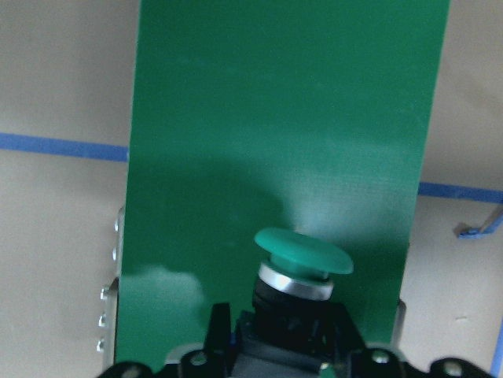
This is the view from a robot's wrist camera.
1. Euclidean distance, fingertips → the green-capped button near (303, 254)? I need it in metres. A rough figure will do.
The fingertips are 0.03 metres from the green-capped button near (303, 254).
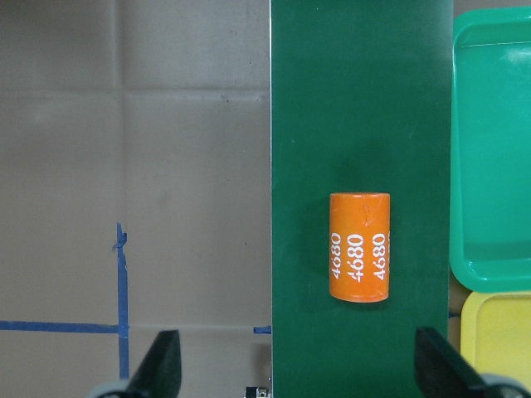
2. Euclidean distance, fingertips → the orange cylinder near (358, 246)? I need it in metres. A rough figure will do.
The fingertips are 0.14 metres from the orange cylinder near (358, 246).
